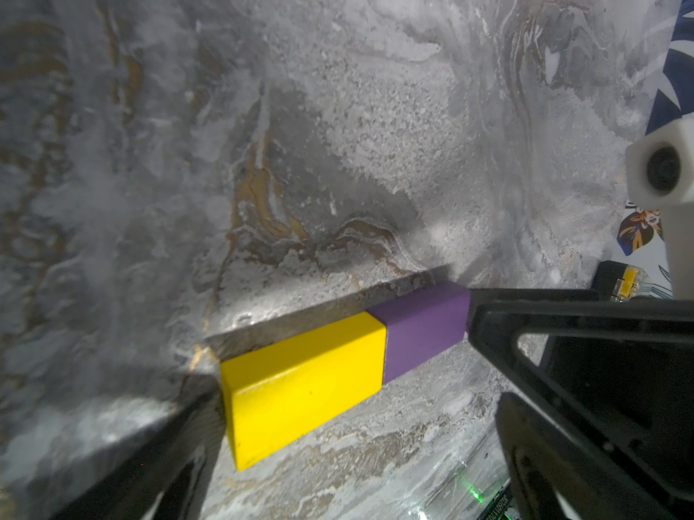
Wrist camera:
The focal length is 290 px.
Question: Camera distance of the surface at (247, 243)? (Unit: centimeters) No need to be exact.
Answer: It's about 9 cm away.

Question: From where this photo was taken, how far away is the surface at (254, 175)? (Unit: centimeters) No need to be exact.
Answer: Approximately 9 cm.

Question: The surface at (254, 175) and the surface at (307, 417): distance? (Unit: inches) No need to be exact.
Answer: Around 3 in, point to point.

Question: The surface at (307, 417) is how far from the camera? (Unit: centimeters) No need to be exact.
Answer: Estimated at 10 cm.

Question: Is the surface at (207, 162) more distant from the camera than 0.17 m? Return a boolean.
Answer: False

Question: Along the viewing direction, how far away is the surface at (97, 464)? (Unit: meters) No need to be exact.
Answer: 0.09 m from the camera.

